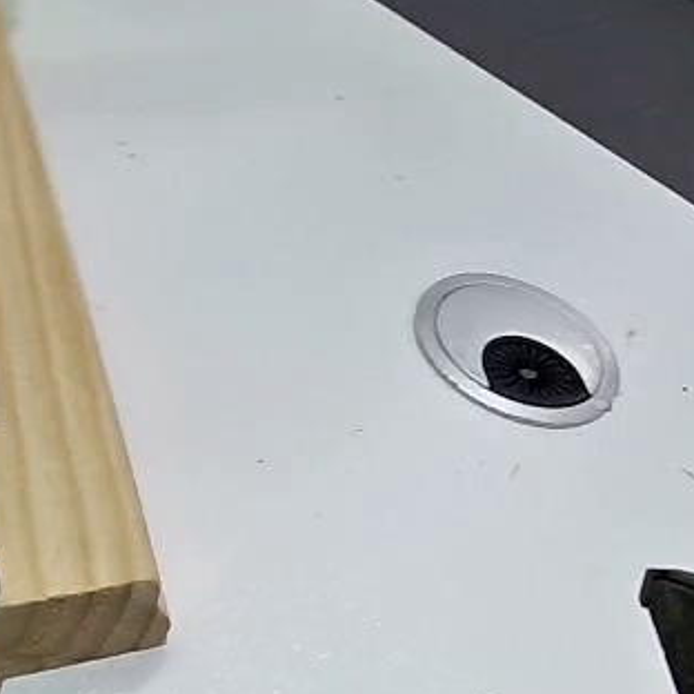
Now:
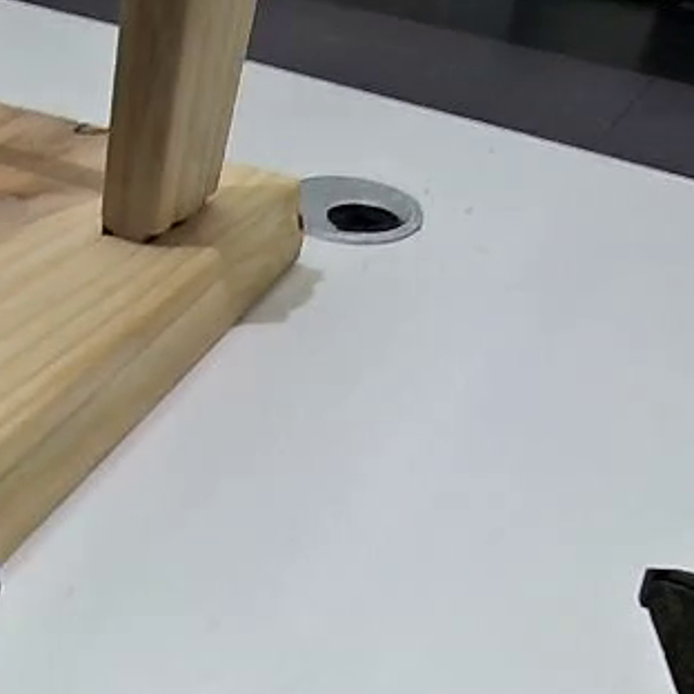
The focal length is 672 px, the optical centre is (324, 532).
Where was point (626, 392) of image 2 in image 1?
out of view
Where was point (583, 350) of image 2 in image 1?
out of view
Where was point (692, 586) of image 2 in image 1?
on the gripper
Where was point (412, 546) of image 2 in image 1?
out of view
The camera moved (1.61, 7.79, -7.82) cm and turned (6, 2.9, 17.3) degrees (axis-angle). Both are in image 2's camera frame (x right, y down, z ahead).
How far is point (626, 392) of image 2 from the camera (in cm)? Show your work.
Match in image 1: out of view, so can't triangulate
Depth by eye ~ 20.4 cm
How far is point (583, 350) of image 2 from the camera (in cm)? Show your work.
Match in image 1: out of view, so can't triangulate
Depth by eye ~ 21.8 cm
